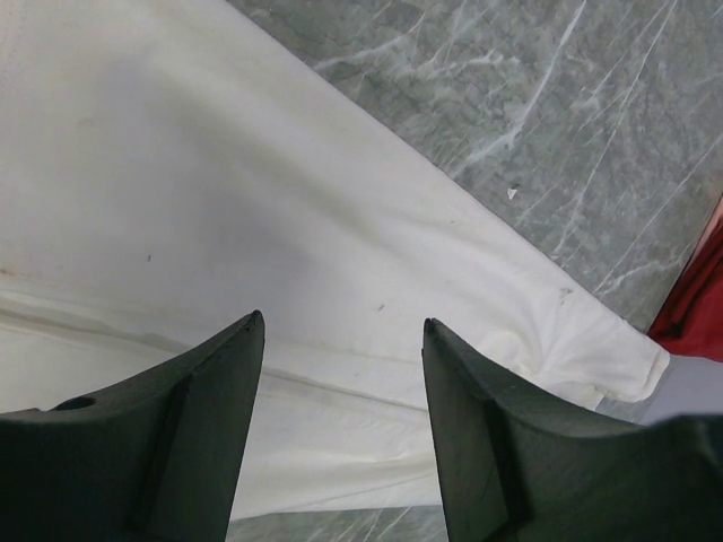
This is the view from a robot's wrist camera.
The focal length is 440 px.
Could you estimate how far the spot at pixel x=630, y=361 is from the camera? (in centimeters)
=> 56.1
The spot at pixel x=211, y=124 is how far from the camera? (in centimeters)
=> 18.8
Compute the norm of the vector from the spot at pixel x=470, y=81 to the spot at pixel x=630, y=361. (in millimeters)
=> 474
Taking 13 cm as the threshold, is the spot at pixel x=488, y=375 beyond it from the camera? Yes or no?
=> No.
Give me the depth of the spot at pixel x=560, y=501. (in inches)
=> 2.1
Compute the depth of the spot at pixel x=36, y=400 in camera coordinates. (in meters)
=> 0.193
